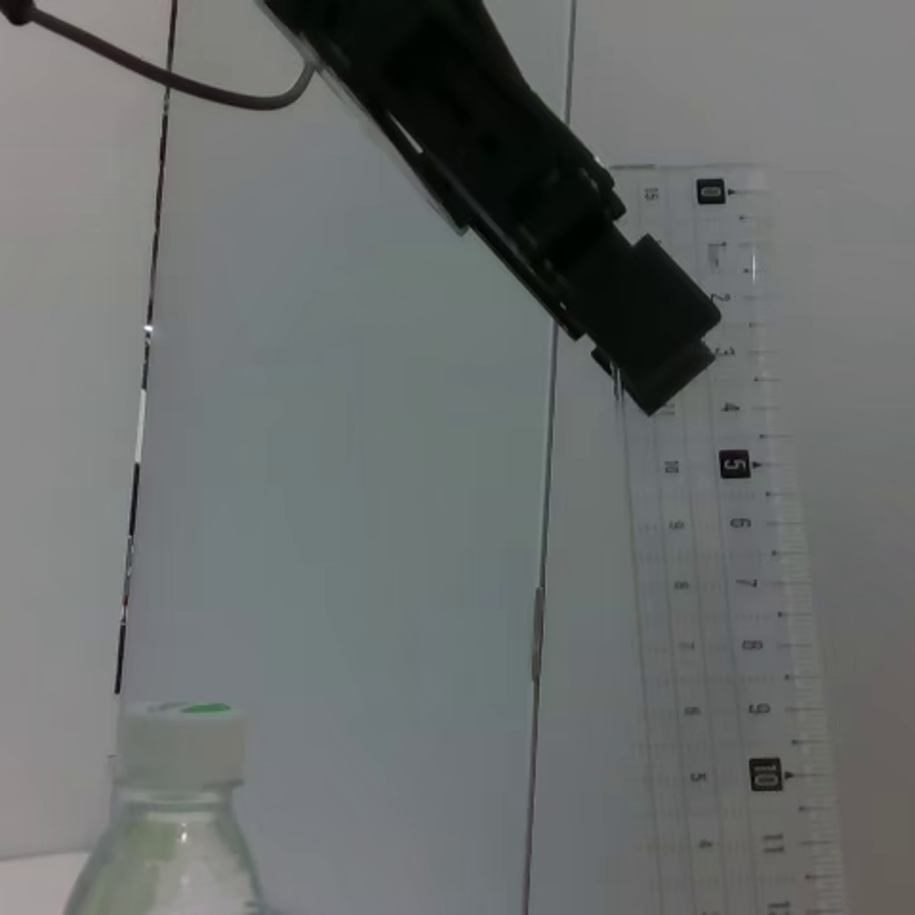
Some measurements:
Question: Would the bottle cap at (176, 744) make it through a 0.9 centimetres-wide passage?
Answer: No.

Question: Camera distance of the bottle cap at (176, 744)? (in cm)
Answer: 29.4 centimetres.

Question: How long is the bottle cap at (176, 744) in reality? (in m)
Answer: 0.032 metres.

